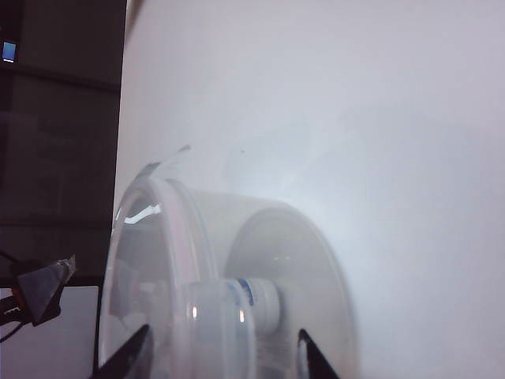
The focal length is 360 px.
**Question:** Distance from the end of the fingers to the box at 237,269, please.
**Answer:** About 16.5cm from the box at 237,269.

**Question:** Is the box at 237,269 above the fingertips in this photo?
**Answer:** Yes.

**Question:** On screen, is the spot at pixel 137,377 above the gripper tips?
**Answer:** No.

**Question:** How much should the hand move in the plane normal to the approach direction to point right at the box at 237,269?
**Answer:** You'd move 0.8cm to the left and 10.4cm down.

